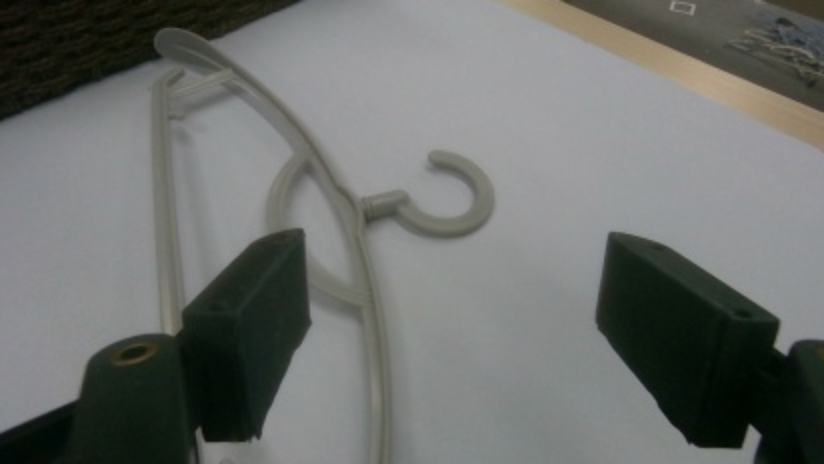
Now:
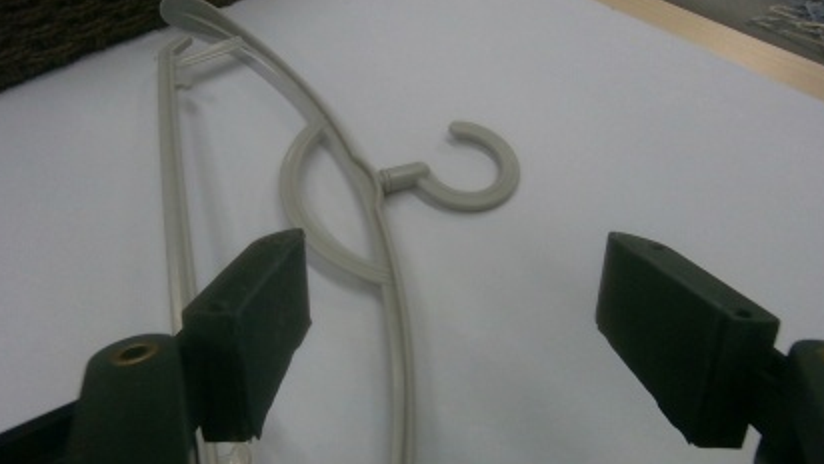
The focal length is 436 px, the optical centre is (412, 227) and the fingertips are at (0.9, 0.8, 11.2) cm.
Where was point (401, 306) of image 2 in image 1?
[380, 327]
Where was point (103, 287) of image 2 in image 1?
[96, 305]
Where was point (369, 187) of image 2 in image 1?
[351, 213]
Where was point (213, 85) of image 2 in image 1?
[204, 115]
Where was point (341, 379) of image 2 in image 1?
[321, 398]
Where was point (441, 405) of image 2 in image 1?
[416, 421]
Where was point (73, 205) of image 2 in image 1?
[67, 229]
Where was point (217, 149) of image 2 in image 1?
[207, 177]
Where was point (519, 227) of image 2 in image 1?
[494, 250]
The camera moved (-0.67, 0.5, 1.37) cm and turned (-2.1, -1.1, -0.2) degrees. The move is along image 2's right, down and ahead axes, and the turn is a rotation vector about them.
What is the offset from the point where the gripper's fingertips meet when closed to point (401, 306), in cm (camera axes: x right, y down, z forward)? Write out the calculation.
Match in image 1: (380, 327)
Lens distortion: small
With the camera's turn undone = (380, 327) rotated by (2.1, 1.1, 0.2) degrees = (388, 310)
Disparity in x = 388 - 401 = -13 px
Pixels from centre = 388 - 412 = -24 px
Depth = (focal length * move right - pixels from centre * move ahead) / disparity = (436 * (-0.67) - (-24) * 1.37) / (-13) = (-292.12 - (-32.88)) / (-13) = -259.24 / (-13) = 19.9 cm
Right of the camera = (x - centre x) * depth / focal length = (401 - 412) * 19.9 / 436 = -0.5 cm
Down from the camera = (y - centre y) * depth / focal length = (306 - 227) * 19.9 / 436 = 3.6 cm
Offset = (right, down, depth) - fingertips = (-0.5, 3.6, 19.9) - (0.9, 0.8, 11.2) = (-1.4, 2.8, 8.7) cm
Between the fingers? no
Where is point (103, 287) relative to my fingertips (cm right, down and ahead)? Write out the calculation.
Match in image 1: (96, 305)
Lens distortion: small
With the camera's turn undone = (96, 305) rotated by (2.1, 1.1, 0.2) degrees = (110, 287)
Disparity in x = 110 - 103 = 7 px, too small to triangulate
Estimated depth ~ 20.2 cm
Right of the camera ~ -14.5 cm
Down from the camera ~ 2.8 cm
Offset = (right, down, depth) - fingertips = (-14.5, 2.8, 20.2) - (0.9, 0.8, 11.2) = (-15.4, 2.0, 9.0) cm
Between the fingers? no
